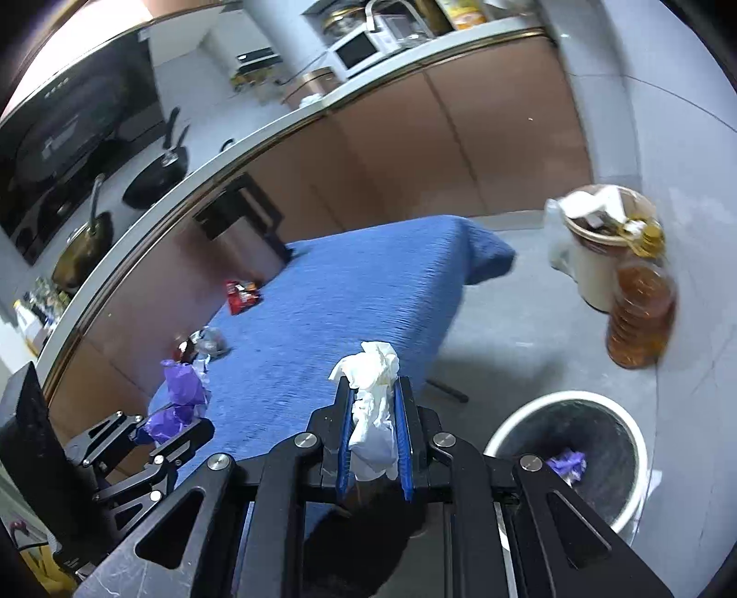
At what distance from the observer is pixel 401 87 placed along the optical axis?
29.74 inches

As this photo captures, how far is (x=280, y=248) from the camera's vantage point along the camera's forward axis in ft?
2.036

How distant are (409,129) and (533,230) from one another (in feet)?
2.041

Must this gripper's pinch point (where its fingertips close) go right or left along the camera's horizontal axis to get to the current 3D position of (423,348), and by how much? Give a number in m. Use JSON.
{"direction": "right", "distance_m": 0.054}

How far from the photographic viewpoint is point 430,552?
447 millimetres

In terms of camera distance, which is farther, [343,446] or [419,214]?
[419,214]

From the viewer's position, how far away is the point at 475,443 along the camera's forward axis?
59.6 cm

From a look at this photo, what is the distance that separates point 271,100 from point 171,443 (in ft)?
6.046

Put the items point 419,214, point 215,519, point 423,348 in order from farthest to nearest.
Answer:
point 419,214 → point 423,348 → point 215,519

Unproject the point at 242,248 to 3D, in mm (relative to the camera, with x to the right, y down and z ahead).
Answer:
(-292, -142, 569)

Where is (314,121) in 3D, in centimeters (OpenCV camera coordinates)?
(-23.1, -74.5, 90.9)

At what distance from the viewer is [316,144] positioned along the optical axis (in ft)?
3.037

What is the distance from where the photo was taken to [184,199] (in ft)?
1.946

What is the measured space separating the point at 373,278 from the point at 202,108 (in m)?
1.466

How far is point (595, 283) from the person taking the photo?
56.4 cm

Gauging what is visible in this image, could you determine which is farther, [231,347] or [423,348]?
[231,347]

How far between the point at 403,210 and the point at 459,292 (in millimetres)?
947

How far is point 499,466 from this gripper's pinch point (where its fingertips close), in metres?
0.071

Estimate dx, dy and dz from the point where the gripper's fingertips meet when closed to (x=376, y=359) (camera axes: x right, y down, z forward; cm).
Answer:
(0.0, -1.4, 1.0)

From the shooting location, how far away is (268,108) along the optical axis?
127.2 centimetres

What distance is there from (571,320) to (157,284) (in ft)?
3.652

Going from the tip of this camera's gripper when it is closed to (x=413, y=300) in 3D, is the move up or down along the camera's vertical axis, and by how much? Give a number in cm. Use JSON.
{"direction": "up", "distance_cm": 5.1}

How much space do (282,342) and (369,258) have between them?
18.8 centimetres

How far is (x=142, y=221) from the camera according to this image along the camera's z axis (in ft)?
1.658

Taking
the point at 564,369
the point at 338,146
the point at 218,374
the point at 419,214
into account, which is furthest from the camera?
the point at 419,214

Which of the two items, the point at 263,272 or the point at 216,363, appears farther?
the point at 263,272

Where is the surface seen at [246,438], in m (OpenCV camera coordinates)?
(-0.157, 0.155, 0.298)
